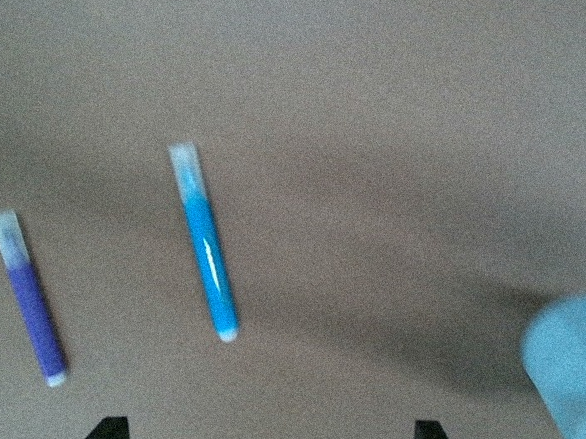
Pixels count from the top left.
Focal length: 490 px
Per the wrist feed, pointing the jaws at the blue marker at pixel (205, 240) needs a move up.
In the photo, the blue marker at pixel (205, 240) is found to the left of the gripper.
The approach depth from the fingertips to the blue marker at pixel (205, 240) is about 149 millimetres.
